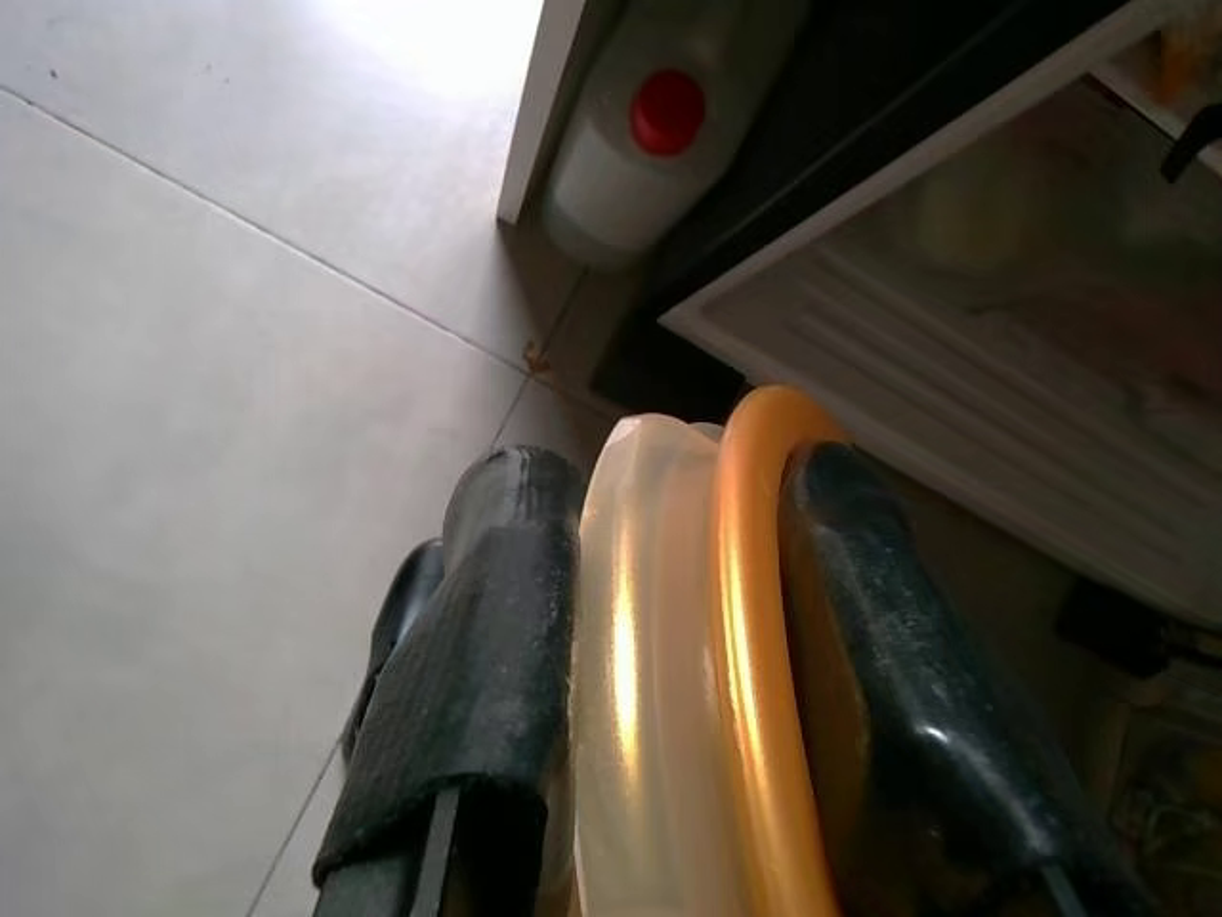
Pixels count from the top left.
Is the red cap seen at (669, 104) small enough across to fit a 2 cm opening? Format: JSON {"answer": false}
